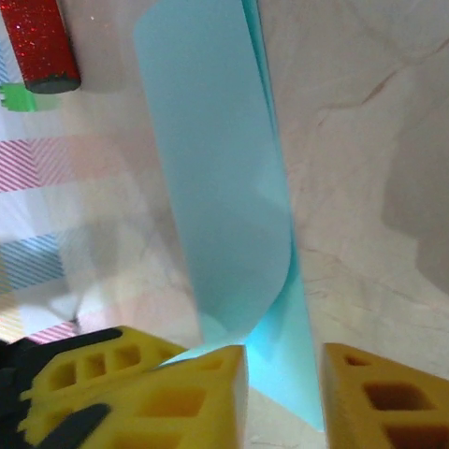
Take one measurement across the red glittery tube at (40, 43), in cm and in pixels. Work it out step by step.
Actual size ≈ 4.2 cm
Endpoints: (14, 52), (68, 34)
Size in the image = √((68 − 14)² + (52 − 34)²) = 57 px
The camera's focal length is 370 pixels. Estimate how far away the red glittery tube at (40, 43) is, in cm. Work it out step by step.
Distance from the camera = focal length × actual size / size in the image = 370 × 4.2 / 57 = 27.3 cm
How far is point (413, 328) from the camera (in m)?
0.111
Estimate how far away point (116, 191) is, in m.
0.297
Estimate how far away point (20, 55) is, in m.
0.272
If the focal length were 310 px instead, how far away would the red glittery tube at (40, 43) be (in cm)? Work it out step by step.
Distance from the camera = focal length × actual size / size in the image = 310 × 4.2 / 57 = 22.8 cm
